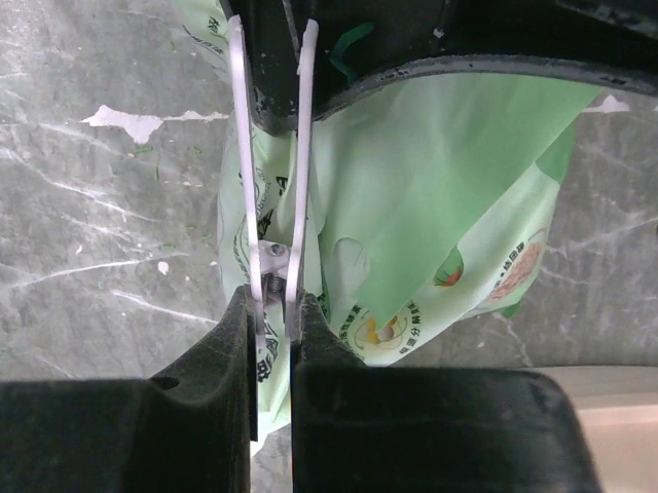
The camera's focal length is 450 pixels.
quick q: the surface at (286,127) under 8 cm from the cam?
no
Could you estimate how far the surface at (599,276) is from the camera?
approx. 33.5 cm
distance from camera to the surface at (430,362)?
approx. 32.3 cm
What depth does the camera see the surface at (577,363) at?
approx. 35.6 cm
What depth does the camera see the surface at (137,419) at?
approx. 3.1 cm
What's the distance from my viewpoint to the surface at (188,107)?
approx. 23.2 cm
What's the depth to the surface at (491,101)?
approx. 15.8 cm
Between the surface at (577,363) and the surface at (137,419), what's the distance?
approx. 39.2 cm
